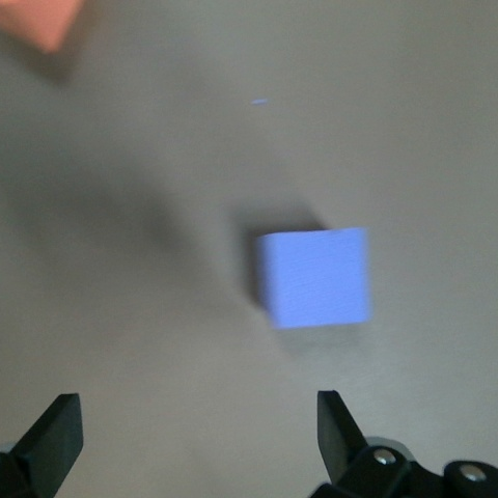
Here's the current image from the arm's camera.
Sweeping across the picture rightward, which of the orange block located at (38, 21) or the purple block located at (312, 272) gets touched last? The purple block.
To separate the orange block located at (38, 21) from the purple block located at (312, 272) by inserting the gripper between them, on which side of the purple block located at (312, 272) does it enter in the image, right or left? Left.
